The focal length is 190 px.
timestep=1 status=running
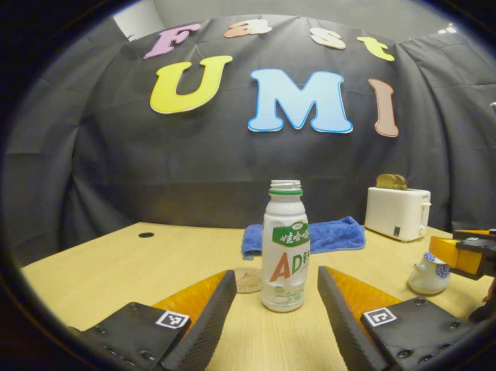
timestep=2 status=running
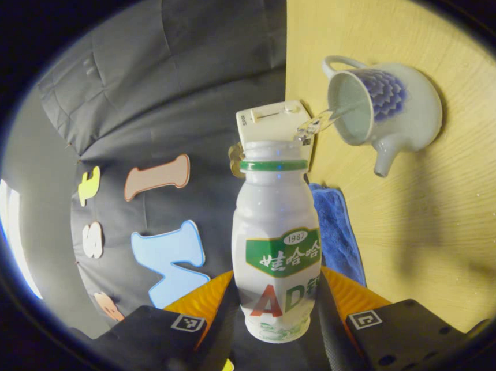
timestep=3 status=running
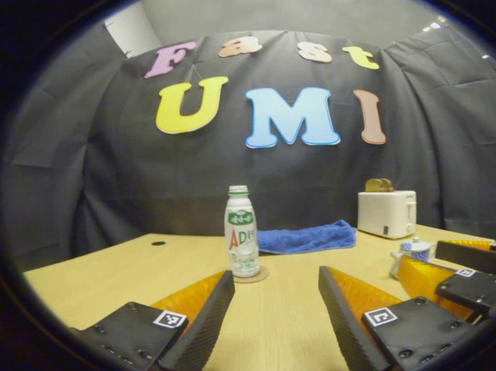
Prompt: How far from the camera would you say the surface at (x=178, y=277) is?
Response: 33.5cm

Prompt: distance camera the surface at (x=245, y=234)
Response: 33.1cm

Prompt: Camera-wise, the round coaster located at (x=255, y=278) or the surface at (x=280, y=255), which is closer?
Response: the round coaster located at (x=255, y=278)

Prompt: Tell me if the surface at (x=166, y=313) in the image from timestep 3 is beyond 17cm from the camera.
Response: no

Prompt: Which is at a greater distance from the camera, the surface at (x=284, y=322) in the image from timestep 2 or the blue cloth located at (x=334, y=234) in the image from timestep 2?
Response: the blue cloth located at (x=334, y=234) in the image from timestep 2

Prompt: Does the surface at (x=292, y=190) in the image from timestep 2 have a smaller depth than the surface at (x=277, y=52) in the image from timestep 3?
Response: yes

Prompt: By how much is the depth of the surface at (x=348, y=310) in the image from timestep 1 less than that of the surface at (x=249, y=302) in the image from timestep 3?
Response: 17.3cm

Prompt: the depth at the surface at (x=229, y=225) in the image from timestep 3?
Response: 33.6cm

